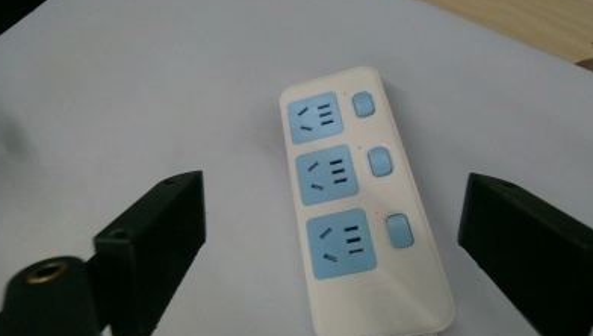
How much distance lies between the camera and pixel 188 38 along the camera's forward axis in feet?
1.064

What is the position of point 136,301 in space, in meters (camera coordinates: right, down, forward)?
(-0.032, 0.027, 0.067)

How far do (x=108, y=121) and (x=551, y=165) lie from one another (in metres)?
0.351

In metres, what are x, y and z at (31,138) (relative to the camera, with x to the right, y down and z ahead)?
(-0.265, -0.029, 0.327)

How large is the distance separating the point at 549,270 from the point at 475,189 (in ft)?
0.091

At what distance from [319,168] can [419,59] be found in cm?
12.4

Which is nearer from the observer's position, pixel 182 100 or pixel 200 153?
pixel 200 153

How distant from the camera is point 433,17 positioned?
10.24 inches

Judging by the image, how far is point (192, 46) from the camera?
1.045 ft

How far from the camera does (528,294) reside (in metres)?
0.075

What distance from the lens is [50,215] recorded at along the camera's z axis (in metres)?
0.281

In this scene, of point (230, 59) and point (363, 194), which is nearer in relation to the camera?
point (363, 194)

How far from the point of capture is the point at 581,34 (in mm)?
250

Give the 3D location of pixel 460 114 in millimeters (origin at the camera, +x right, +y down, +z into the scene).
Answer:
(112, -37, 223)

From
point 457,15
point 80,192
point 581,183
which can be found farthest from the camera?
point 80,192

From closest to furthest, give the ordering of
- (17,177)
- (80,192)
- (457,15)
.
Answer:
(457,15)
(80,192)
(17,177)

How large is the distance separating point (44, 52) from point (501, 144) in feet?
1.558

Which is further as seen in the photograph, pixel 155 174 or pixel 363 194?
pixel 155 174

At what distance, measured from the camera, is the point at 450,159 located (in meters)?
0.213

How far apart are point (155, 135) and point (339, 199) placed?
0.181 m

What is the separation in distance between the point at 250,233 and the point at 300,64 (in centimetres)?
14.4

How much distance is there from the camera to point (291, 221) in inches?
8.75

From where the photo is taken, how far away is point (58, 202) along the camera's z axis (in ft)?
0.932
